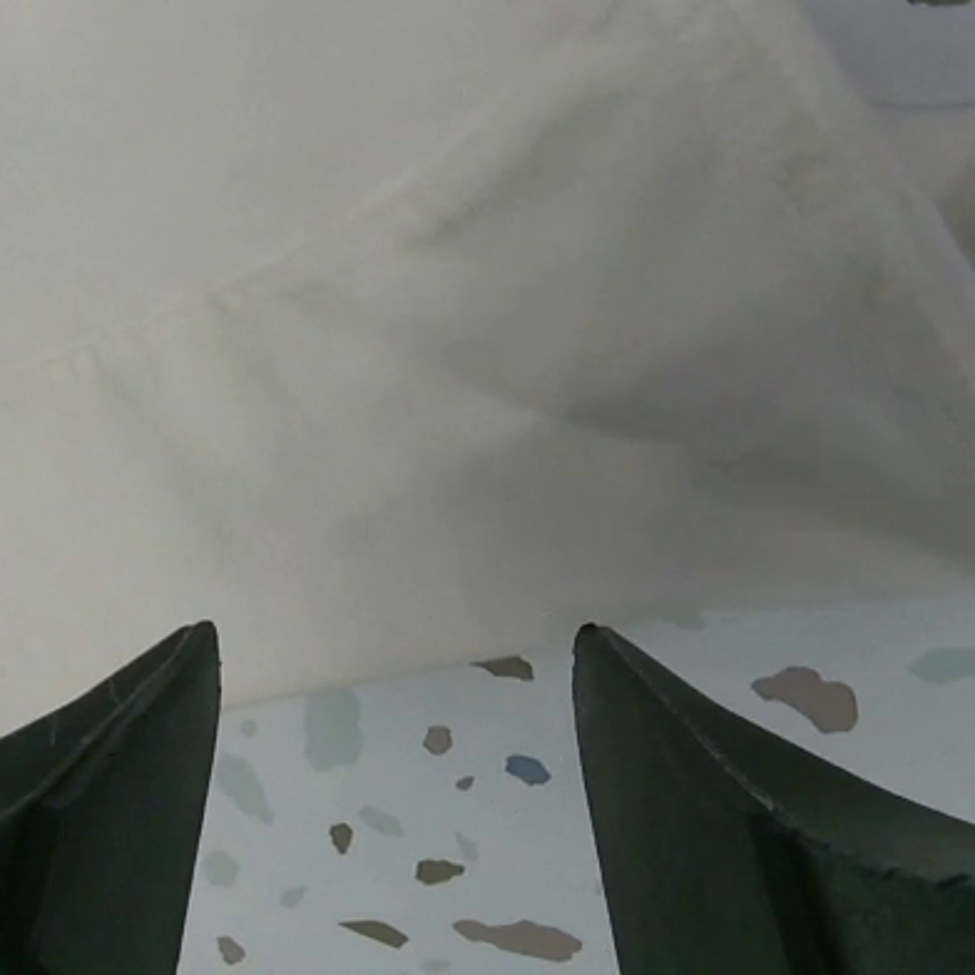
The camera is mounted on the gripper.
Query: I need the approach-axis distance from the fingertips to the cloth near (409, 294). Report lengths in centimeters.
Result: 6.4
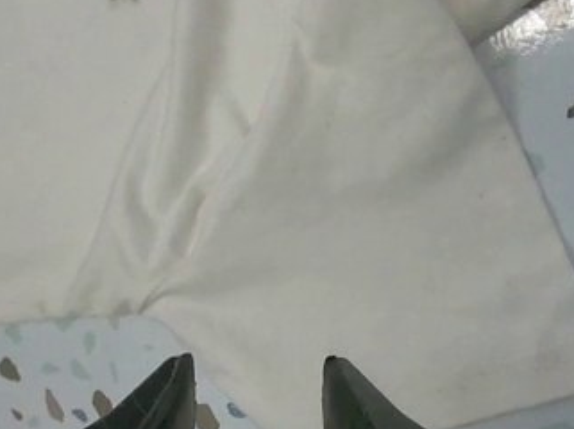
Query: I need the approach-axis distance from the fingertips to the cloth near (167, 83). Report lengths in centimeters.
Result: 19.9
